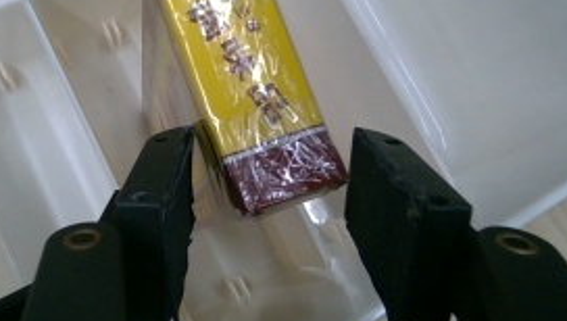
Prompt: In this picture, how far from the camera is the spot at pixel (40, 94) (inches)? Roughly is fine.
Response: approximately 7 inches

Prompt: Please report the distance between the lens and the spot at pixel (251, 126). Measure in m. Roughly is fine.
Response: approximately 0.10 meters

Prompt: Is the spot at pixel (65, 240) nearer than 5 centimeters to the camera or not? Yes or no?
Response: no

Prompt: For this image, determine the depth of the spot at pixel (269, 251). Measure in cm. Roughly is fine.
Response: approximately 21 centimeters

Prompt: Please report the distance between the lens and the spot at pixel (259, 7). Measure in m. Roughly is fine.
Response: approximately 0.10 meters

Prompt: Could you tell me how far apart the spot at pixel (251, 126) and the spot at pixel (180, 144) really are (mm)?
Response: approximately 19 millimeters

